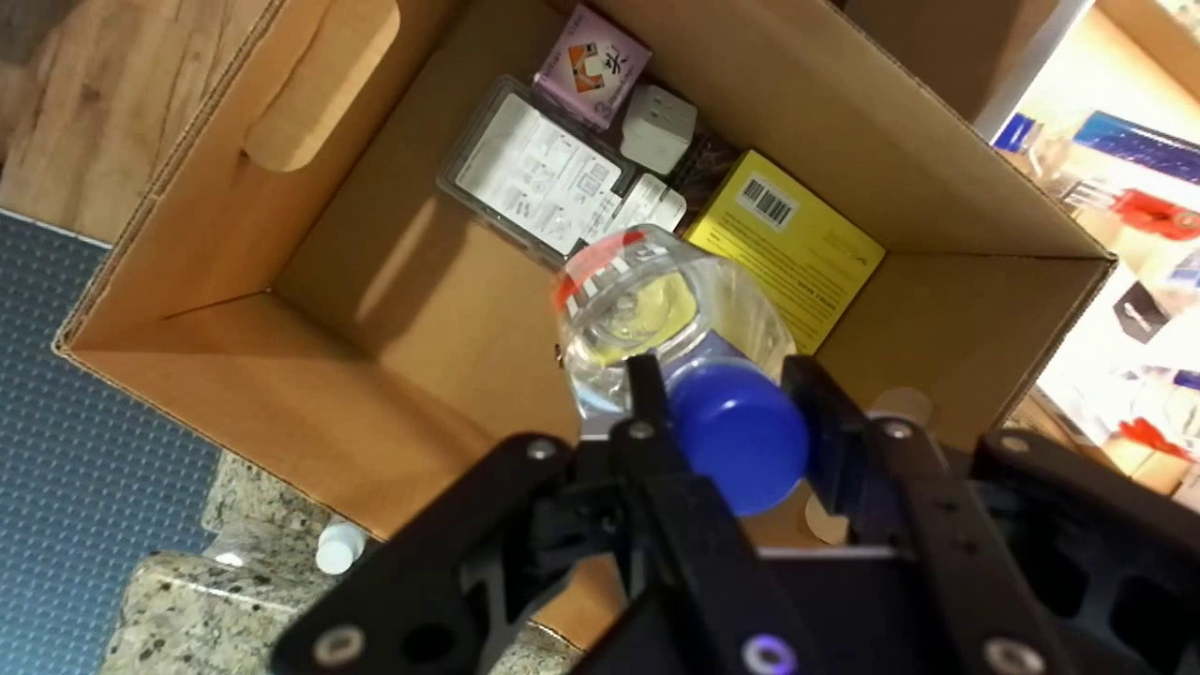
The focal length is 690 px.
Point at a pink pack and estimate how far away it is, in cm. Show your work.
Position in the image: (592, 66)
Endpoints: (553, 45), (630, 90)
Size in pixels = sqrt((630 - 553)^2 + (90 - 45)^2) = 89 px
True size ≈ 6.1 cm
Distance from the camera = focal length * true size / size in pixels = 690 * 6.1 / 89 = 47.3 cm
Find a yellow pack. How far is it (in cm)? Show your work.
Position in the image: (797, 244)
Endpoints: (711, 200), (849, 305)
Size in pixels = sqrt((849 - 711)^2 + (305 - 200)^2) = 173 px
True size ≈ 14.1 cm
Distance from the camera = focal length * true size / size in pixels = 690 * 14.1 / 173 = 56.2 cm
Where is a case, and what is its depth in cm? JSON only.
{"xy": [539, 164], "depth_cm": 52.2}
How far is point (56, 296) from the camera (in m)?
1.29
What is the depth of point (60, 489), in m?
1.34
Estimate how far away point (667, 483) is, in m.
0.10
